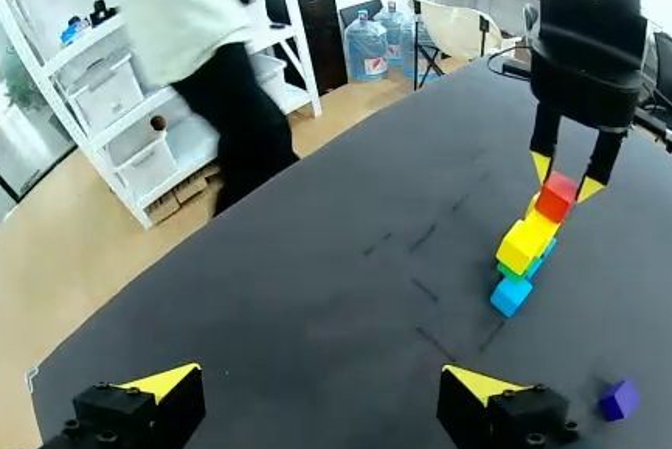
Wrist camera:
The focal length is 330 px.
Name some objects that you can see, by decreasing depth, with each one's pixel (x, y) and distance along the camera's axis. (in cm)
white storage bin: [269, 70]; 143.8 cm
white storage bin: [155, 163]; 133.5 cm
white storage bin: [109, 93]; 98.5 cm
blue cube: [508, 297]; 27.7 cm

